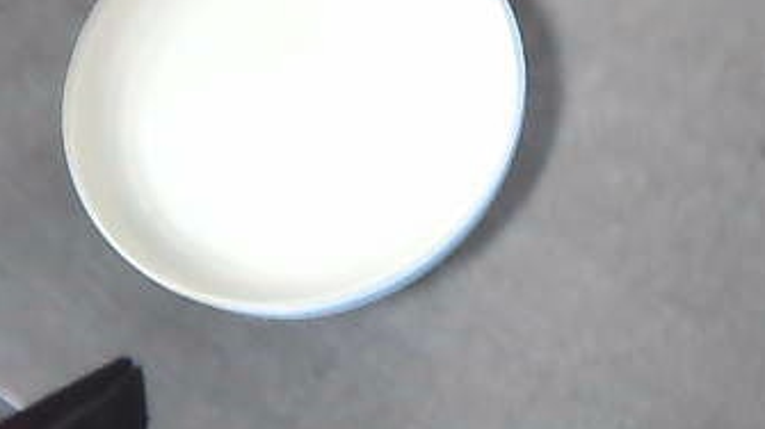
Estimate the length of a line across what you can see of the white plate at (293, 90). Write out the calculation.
Real size ≈ 20.9 cm
Edge pixels: (83, 29), (506, 170)
Size in the image = √((506 - 83)² + (170 - 29)²) = 446 px
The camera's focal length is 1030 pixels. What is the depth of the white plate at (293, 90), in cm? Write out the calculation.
Depth = focal length · real size / size in the image = 1030 · 20.9 / 446 = 48.3 cm
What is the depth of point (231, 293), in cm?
43.4
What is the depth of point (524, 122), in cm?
46.5
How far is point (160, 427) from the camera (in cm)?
44.5
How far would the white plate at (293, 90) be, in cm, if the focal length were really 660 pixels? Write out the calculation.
Depth = focal length · real size / size in the image = 660 · 20.9 / 446 = 30.9 cm
